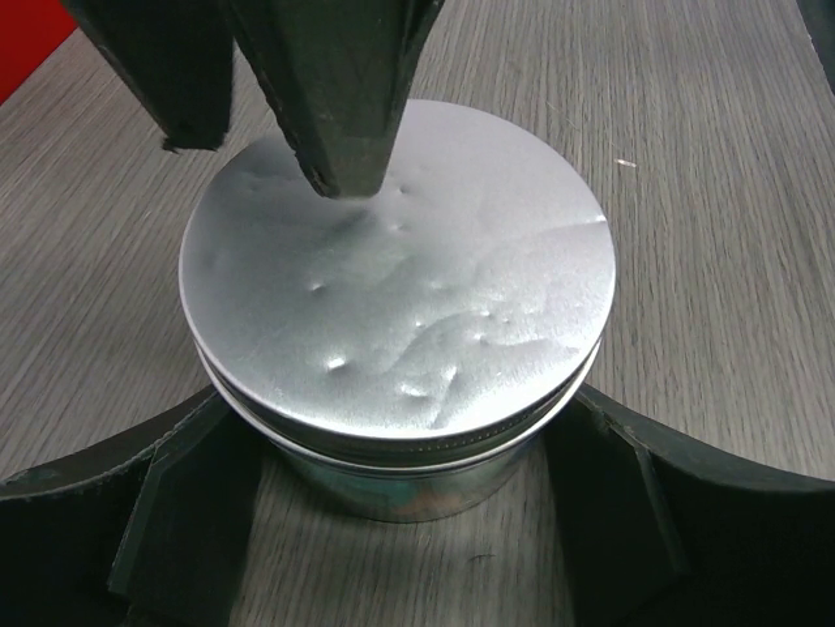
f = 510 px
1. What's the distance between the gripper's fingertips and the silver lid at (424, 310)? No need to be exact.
7 cm
